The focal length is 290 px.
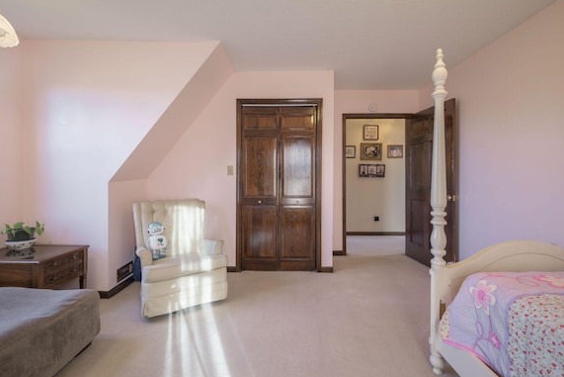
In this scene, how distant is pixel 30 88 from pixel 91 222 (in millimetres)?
1454

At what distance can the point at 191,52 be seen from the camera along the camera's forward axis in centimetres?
288

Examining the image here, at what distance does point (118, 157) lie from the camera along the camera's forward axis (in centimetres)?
281

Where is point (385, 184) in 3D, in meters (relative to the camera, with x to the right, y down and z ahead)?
(2.27, -0.09, 6.33)

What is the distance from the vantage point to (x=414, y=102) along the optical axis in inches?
176

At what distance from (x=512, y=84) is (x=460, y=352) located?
246 centimetres

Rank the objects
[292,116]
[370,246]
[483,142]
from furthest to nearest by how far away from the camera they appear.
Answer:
[370,246], [292,116], [483,142]

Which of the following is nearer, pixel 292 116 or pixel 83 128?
pixel 83 128

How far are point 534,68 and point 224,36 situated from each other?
9.00 feet

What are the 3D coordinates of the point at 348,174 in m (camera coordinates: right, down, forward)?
(1.46, -0.31, 6.37)

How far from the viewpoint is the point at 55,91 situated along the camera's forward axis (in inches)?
109

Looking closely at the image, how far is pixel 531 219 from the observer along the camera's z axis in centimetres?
249

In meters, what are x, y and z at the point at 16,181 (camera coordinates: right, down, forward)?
(-2.58, -0.07, 2.70)

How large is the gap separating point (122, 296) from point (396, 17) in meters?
3.65

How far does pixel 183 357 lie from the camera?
6.20ft

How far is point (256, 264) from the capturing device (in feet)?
12.2

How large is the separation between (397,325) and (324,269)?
136 cm

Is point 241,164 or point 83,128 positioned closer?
point 83,128

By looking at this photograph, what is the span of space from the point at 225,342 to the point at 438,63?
7.85ft

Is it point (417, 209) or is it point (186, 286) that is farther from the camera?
point (417, 209)

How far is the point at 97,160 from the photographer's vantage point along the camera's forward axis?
2796 mm

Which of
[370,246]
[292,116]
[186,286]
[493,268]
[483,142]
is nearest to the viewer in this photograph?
[493,268]

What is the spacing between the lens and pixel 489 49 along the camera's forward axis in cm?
297
